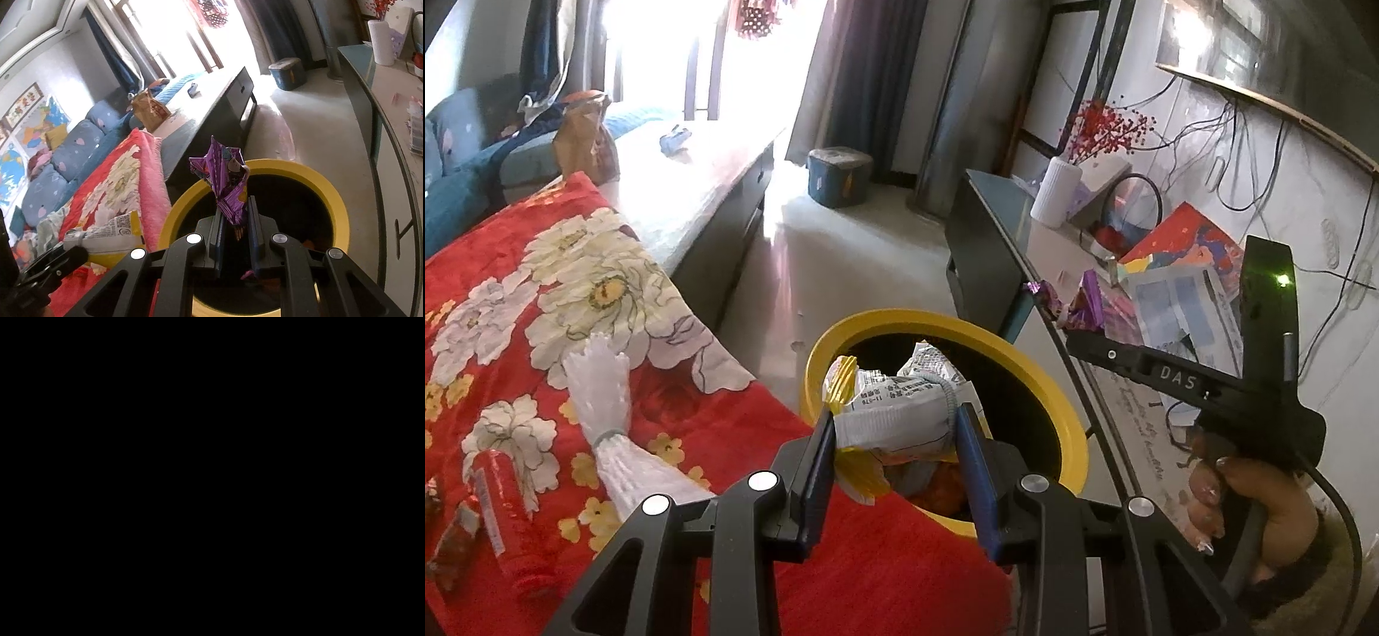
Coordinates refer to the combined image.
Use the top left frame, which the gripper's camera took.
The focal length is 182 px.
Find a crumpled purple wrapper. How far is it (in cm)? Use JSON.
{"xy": [225, 177], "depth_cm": 10.9}
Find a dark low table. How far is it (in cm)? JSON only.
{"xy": [210, 112], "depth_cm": 85.5}
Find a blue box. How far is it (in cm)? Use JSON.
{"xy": [288, 72], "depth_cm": 141.9}
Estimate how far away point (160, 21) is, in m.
1.83
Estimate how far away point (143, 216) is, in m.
0.27
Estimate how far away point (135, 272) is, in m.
0.05
